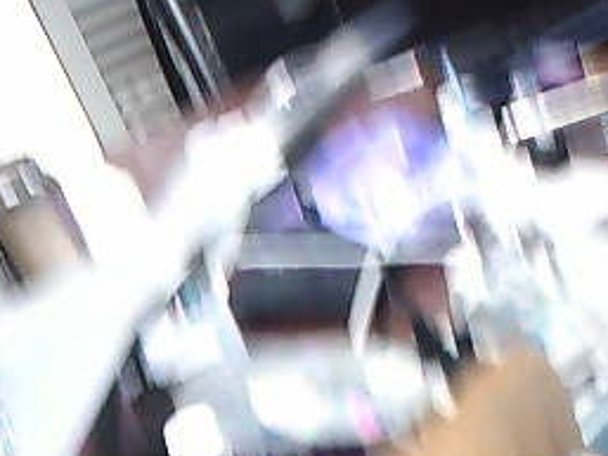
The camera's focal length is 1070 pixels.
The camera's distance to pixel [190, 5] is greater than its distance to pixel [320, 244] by 168 cm.
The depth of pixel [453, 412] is 38 cm.
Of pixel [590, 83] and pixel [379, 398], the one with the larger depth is pixel [590, 83].
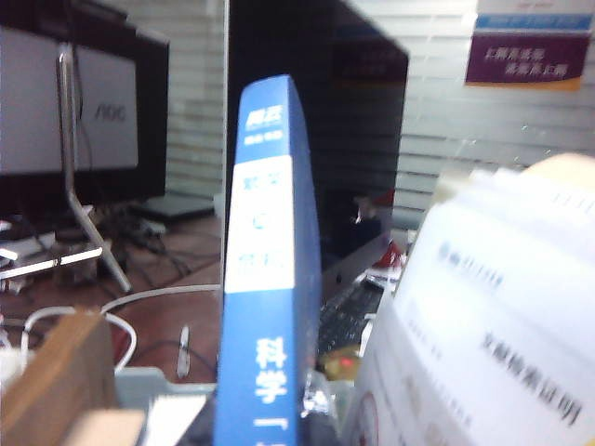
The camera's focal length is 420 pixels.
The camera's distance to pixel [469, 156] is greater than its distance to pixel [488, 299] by 111 cm.
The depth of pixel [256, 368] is 8 cm.
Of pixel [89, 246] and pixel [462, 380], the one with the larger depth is pixel [89, 246].
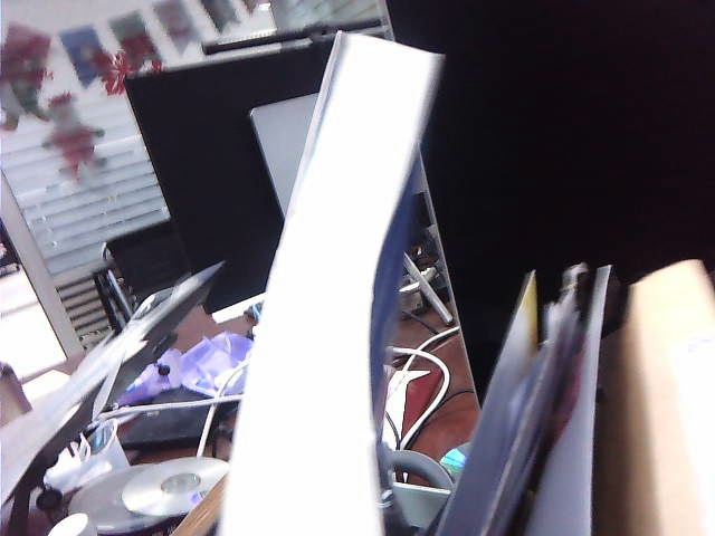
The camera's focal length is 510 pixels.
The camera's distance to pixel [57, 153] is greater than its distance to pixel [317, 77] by 142 cm.
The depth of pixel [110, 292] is 236 cm.
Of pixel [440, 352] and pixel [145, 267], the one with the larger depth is pixel [145, 267].
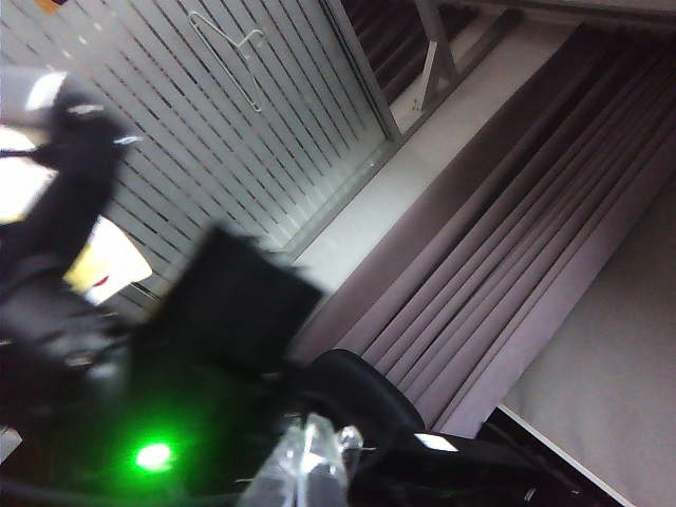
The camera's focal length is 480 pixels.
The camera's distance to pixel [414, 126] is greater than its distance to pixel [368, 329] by 28 cm.
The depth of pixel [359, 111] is 172 cm.
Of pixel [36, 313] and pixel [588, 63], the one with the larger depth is pixel [588, 63].
